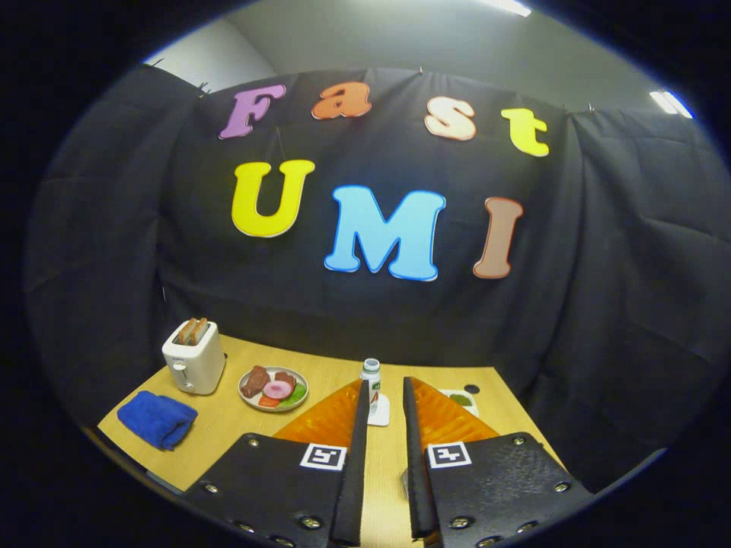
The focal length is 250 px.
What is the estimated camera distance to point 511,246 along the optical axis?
2.229 feet

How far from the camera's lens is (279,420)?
49.2cm

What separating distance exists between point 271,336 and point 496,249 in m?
0.825

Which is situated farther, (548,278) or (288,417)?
(548,278)

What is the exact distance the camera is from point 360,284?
2.459 ft

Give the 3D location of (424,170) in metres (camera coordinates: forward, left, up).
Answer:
(0.660, -0.165, 0.352)

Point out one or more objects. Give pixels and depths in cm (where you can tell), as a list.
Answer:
- white cap [371,364]
- white toaster [194,358]: 49.4 cm
- folded blue cloth [157,418]

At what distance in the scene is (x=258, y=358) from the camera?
0.777 meters

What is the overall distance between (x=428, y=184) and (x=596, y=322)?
2.467 feet

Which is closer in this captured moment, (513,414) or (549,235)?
(513,414)

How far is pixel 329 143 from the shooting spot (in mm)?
670

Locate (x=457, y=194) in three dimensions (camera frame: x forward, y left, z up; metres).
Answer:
(0.664, -0.263, 0.271)

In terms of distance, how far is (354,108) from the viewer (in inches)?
25.10

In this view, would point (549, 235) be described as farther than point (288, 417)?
Yes

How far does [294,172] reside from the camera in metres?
0.700

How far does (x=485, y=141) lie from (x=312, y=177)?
1.824 feet

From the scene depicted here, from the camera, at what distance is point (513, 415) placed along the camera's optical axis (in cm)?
51.5

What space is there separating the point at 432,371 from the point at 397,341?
18.6 cm
